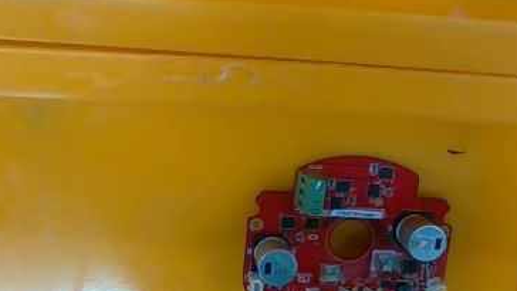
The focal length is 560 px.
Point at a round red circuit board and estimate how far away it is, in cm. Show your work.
Pixel: (344, 263)
Opposite edges: (245, 245), (445, 261)
Span in the image = sqrt((445 - 245)**2 + (261 - 245)**2) = 201 px
Actual span ~ 9.0 cm
Distance = focal length * actual span / span in the image = 560 * 9.0 / 201 = 25.1 cm
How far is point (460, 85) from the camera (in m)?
0.16
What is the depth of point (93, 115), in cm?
22.7
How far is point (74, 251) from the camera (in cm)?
25.0
